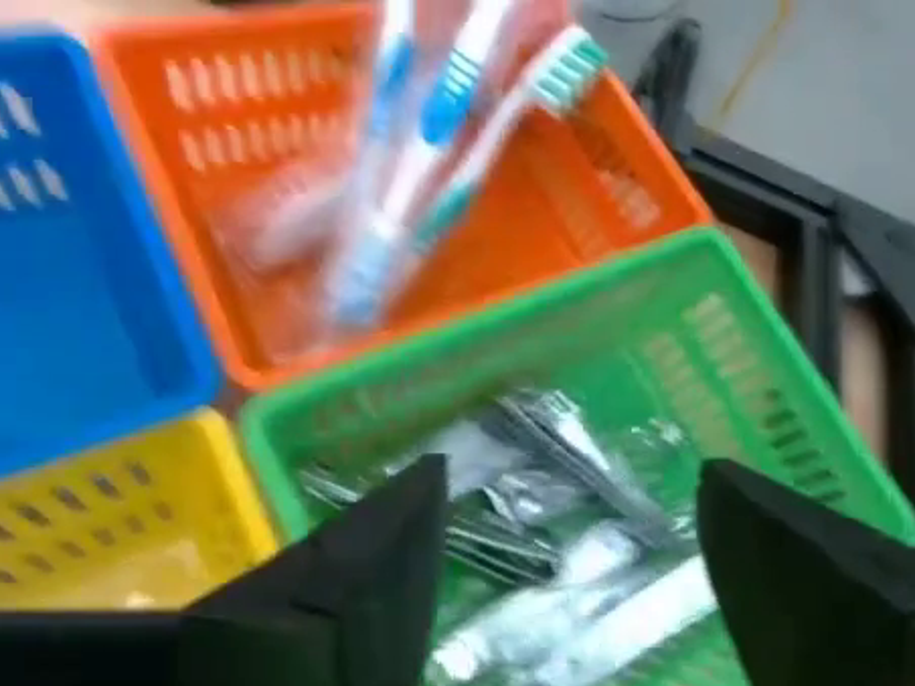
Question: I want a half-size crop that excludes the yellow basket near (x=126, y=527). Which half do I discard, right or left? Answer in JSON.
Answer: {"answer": "left"}

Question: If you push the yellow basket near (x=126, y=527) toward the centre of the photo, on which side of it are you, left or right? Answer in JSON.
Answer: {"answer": "left"}

